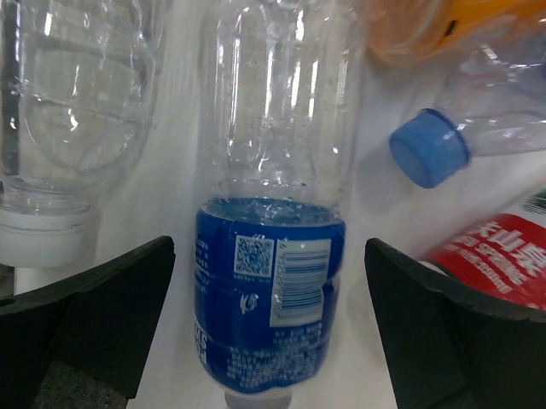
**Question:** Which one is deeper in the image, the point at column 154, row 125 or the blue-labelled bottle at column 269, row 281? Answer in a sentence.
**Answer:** The point at column 154, row 125 is the farther one.

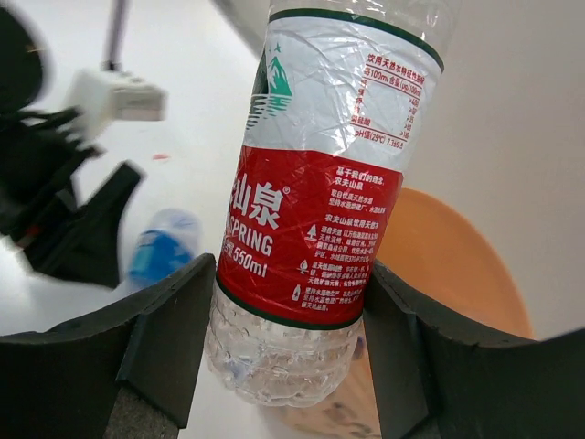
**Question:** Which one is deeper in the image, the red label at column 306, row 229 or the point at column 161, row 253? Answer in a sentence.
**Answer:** The point at column 161, row 253 is the farther one.

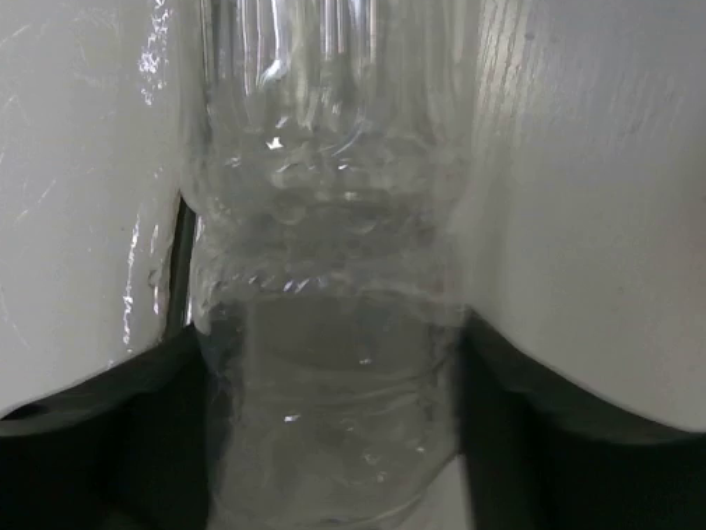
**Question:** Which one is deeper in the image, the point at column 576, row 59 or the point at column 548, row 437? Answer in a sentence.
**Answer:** The point at column 576, row 59 is the farther one.

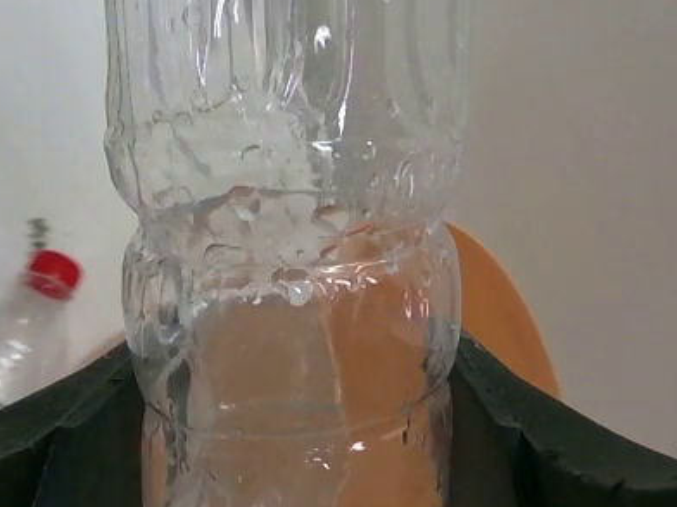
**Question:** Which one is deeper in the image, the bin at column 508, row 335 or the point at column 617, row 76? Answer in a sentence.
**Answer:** The point at column 617, row 76 is the farther one.

